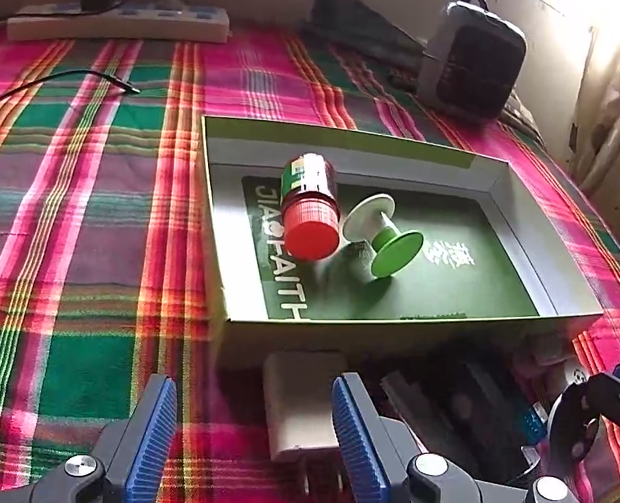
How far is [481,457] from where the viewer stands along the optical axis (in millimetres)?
158

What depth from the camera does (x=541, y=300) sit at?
26.6 centimetres

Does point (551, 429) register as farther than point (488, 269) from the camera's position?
No

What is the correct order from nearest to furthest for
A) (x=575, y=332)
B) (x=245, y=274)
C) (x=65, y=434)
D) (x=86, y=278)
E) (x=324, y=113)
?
(x=65, y=434), (x=86, y=278), (x=245, y=274), (x=575, y=332), (x=324, y=113)

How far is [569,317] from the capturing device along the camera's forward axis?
0.680 feet

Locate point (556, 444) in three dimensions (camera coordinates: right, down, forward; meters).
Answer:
(0.134, 0.097, 0.177)

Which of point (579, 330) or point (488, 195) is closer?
point (579, 330)

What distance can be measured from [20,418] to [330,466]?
0.403ft

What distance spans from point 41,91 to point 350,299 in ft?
0.951

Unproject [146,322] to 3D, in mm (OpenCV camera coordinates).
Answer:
(-69, 30, 167)

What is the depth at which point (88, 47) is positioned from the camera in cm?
35.7

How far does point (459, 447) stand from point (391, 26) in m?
0.520

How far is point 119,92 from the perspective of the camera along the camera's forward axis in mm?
296

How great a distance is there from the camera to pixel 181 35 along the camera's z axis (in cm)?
40.7

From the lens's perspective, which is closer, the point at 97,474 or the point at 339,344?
the point at 97,474

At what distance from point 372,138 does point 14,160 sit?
0.234 metres

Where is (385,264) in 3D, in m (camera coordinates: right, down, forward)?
(0.040, 0.006, 0.221)

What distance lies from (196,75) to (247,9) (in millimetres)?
239

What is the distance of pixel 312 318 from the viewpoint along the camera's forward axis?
19.5cm

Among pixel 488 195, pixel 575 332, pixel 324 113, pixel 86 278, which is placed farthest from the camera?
pixel 324 113

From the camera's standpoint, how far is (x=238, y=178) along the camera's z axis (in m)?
0.253

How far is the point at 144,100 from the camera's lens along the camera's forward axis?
0.295m

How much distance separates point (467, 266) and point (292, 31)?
16.97 inches
